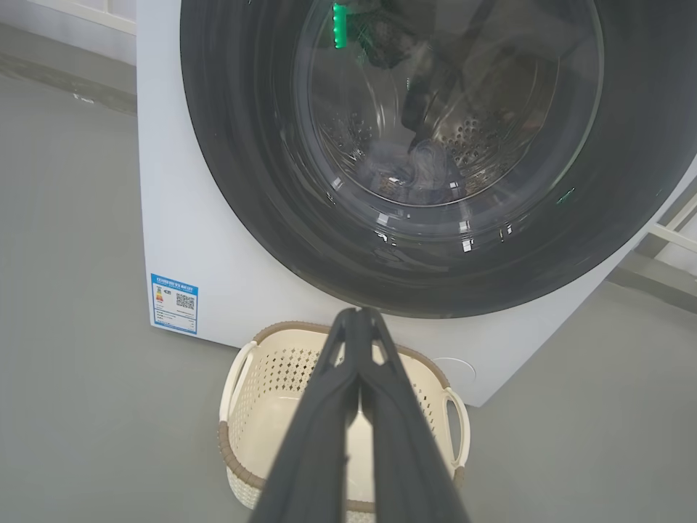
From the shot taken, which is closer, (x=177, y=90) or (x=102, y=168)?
(x=177, y=90)

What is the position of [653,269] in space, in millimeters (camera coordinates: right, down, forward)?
(1141, 30, 1232)

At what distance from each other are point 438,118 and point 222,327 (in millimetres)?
422

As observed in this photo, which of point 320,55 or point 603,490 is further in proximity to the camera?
point 603,490

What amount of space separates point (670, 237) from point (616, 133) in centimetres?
126.6

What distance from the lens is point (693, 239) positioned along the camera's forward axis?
117.9 cm

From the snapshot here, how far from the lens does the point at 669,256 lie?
125.5 centimetres

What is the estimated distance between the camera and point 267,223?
38.3cm

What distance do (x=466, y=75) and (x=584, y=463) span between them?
668 millimetres

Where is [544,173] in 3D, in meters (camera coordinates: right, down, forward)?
(0.207, -0.093, 0.357)

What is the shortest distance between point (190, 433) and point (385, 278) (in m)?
0.330

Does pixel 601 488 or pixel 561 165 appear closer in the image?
pixel 561 165

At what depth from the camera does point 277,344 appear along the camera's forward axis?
491 millimetres

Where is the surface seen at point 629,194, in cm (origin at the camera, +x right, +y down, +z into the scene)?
(26.6, -6.4, 31.4)

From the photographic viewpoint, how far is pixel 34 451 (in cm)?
40.9

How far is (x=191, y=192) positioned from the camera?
0.411 metres

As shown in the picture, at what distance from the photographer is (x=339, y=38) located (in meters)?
0.320

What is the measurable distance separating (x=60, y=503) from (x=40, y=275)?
37.2cm

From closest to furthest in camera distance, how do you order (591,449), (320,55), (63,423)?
(320,55) < (63,423) < (591,449)

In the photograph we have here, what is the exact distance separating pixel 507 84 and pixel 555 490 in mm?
604

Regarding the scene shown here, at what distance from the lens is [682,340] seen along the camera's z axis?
1.034 m

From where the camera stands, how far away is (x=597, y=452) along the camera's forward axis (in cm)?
61.8

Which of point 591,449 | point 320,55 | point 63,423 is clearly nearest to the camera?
point 320,55
